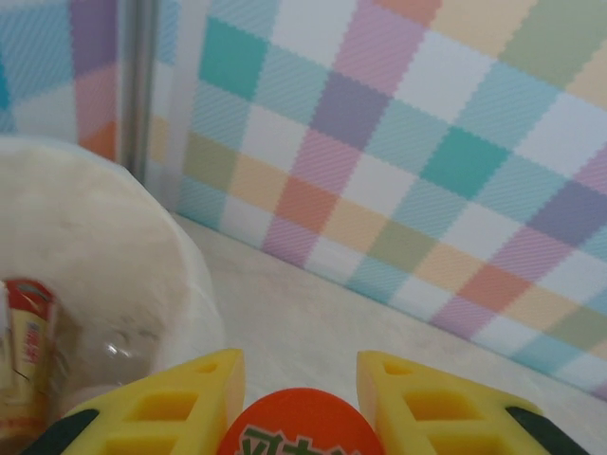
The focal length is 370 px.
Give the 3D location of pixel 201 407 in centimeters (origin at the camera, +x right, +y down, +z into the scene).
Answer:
(-1.6, 3.0, 6.3)

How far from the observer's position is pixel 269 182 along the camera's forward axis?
2.004 ft

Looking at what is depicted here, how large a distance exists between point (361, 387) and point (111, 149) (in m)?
0.613

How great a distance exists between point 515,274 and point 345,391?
637 millimetres

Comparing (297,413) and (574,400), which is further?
(574,400)

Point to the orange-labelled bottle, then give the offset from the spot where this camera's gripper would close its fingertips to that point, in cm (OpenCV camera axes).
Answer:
(303, 428), offset (0.0, -0.3, -3.3)

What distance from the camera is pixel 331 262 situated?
68.1cm

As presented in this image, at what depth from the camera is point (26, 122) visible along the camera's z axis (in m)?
0.394

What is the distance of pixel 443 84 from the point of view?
1.510 ft

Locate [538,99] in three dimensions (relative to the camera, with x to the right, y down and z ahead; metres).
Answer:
(0.290, -0.157, 0.445)

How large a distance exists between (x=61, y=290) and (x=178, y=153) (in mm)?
314

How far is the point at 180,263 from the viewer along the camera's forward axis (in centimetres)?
24.8

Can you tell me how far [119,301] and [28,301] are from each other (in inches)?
3.01

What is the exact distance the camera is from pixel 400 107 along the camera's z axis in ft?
1.605

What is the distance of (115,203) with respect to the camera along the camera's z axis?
28.6cm

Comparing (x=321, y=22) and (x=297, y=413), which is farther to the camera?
(x=321, y=22)

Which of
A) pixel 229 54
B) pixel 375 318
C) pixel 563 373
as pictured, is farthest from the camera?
pixel 563 373

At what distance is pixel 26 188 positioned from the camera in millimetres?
290
